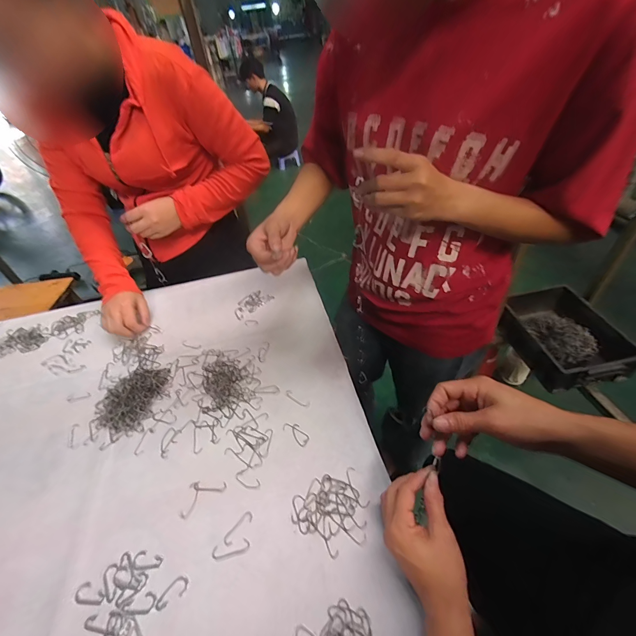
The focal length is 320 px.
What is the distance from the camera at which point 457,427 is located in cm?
32.3

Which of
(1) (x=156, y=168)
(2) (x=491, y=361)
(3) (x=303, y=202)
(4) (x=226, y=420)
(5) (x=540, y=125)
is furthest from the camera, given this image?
(2) (x=491, y=361)

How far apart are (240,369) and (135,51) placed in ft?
1.901

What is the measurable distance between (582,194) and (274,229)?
39.1cm

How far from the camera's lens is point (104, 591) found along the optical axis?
365 millimetres

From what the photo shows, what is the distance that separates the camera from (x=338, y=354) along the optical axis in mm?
580

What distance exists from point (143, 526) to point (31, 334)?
53.7 cm

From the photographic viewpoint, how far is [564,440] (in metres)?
0.292

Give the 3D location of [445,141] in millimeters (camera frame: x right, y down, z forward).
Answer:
(156, -216, 396)

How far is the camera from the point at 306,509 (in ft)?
1.321

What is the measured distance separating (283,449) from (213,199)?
1.768ft

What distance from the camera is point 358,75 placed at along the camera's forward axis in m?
0.458

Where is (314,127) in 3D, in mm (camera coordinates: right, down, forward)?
(-6, -343, 582)

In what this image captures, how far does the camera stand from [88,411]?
1.775ft

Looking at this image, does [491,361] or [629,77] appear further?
[491,361]

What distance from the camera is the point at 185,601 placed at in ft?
1.154

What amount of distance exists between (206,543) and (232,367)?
0.262m

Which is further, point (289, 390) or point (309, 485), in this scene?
point (289, 390)

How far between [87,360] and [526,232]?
78.0 cm

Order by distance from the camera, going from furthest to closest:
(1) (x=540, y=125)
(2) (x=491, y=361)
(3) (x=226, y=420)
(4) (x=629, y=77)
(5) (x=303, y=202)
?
1. (2) (x=491, y=361)
2. (5) (x=303, y=202)
3. (3) (x=226, y=420)
4. (1) (x=540, y=125)
5. (4) (x=629, y=77)

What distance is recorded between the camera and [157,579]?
1.210 feet

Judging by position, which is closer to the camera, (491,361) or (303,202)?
(303,202)

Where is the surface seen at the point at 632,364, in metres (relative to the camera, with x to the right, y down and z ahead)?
(0.847, 0.126, 0.872)
